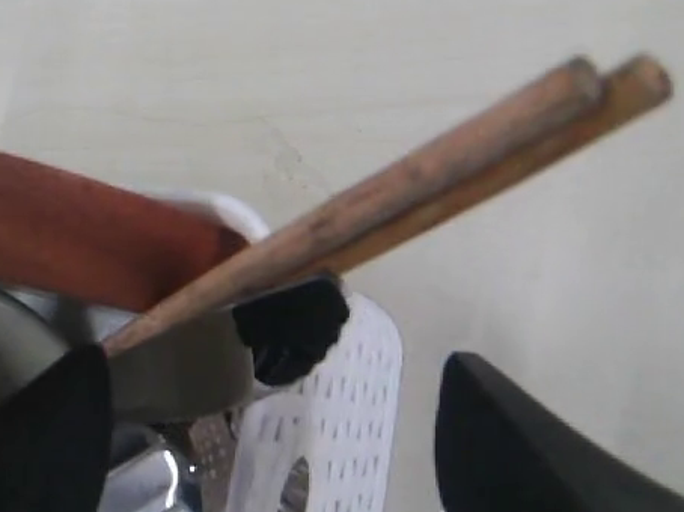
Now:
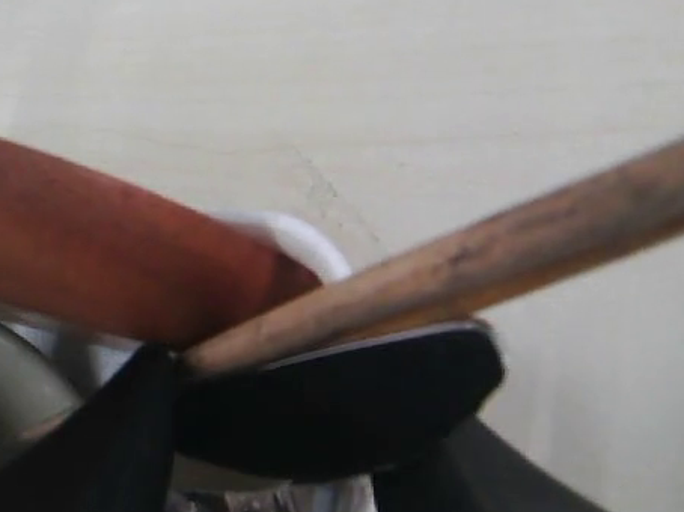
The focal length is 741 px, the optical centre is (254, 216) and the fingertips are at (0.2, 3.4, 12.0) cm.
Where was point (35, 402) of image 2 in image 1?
[33, 360]
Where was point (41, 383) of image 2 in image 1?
[40, 343]
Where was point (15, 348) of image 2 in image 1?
[17, 313]
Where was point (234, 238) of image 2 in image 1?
[181, 218]
